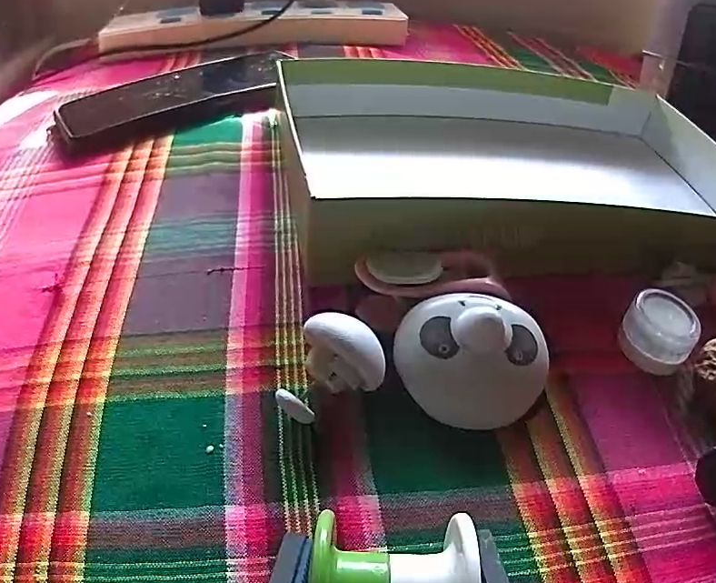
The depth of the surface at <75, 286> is 7.4 in.
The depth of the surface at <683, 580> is 4.6 in.
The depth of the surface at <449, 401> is 5.8 in.
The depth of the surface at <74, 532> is 4.7 in.
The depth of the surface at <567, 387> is 6.5 in.
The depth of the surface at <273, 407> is 6.0 in.
